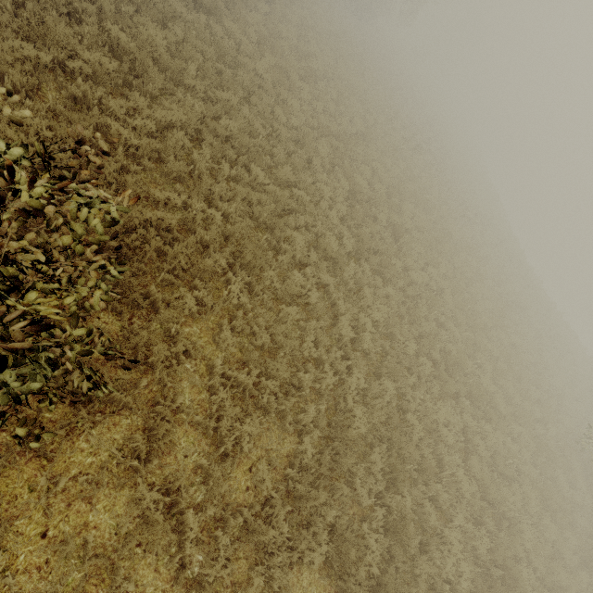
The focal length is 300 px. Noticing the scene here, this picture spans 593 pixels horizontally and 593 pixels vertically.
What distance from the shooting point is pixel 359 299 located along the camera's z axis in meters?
8.12

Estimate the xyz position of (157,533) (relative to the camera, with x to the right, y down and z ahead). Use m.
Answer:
(-1.72, 2.93, 3.67)

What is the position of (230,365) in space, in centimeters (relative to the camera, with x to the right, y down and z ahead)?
(-118, 123, 528)

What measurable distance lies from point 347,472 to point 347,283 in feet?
15.7

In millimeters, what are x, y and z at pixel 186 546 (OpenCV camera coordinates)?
(-1319, 3000, 3562)

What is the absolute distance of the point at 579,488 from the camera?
1173cm

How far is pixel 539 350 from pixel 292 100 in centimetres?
1776

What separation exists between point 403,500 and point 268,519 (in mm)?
2753

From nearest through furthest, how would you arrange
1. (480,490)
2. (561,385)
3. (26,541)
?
(26,541)
(480,490)
(561,385)

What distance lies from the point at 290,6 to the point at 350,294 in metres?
18.9

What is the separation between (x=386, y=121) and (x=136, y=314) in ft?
69.1

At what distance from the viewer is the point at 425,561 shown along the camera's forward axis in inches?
207

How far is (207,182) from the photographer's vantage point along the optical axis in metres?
6.45

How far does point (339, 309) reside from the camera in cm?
789

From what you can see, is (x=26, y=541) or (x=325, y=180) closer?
(x=26, y=541)

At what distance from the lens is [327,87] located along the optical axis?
14062 millimetres

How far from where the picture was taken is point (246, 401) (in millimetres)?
4848

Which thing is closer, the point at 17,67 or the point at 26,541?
the point at 26,541

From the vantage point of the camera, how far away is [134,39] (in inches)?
277

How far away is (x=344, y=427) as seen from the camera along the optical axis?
225 inches

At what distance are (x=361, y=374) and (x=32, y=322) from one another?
601cm

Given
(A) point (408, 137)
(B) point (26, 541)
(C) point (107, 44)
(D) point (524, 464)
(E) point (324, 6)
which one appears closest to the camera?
(B) point (26, 541)

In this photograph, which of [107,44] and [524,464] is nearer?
[107,44]
